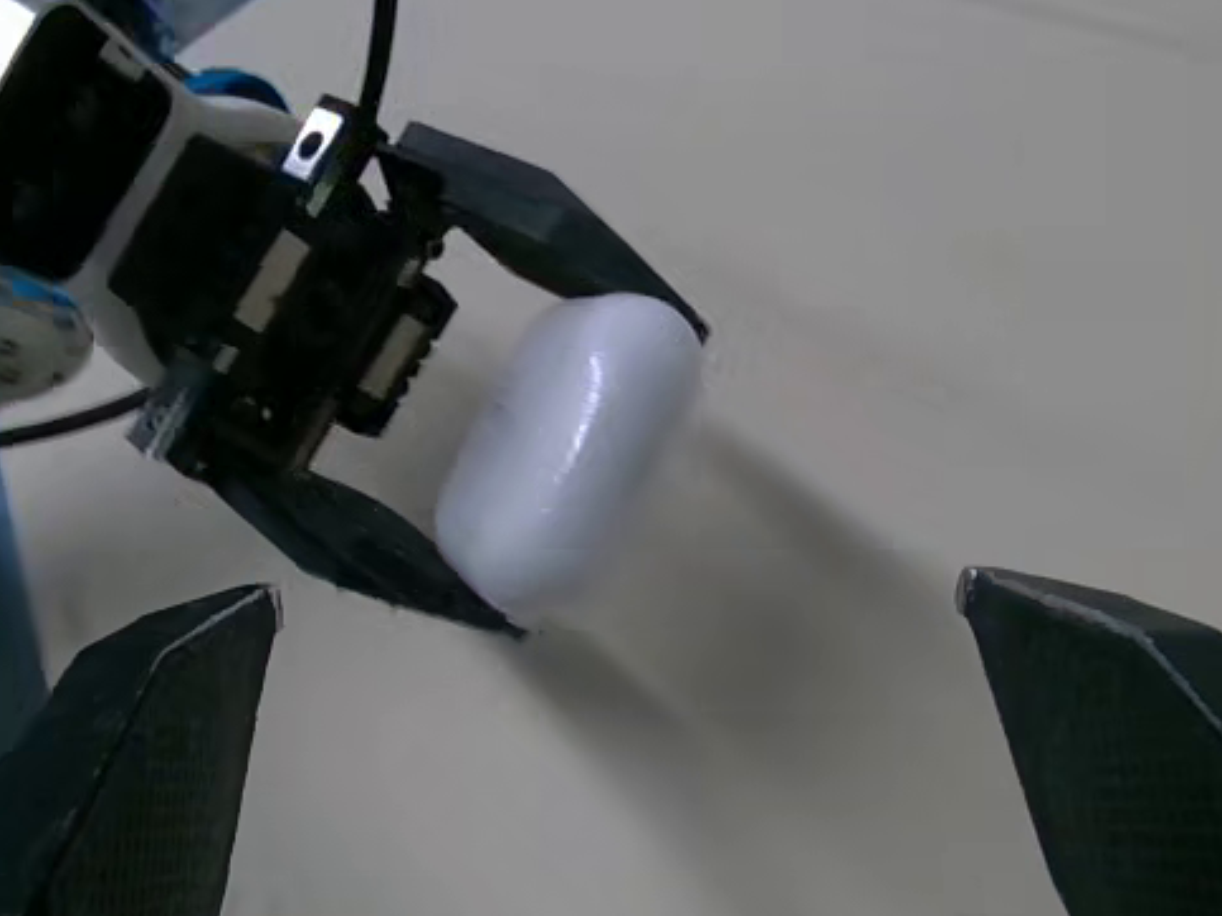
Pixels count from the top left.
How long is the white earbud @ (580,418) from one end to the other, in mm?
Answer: ~52 millimetres.
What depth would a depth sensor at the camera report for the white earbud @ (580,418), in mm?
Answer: ~147 millimetres.
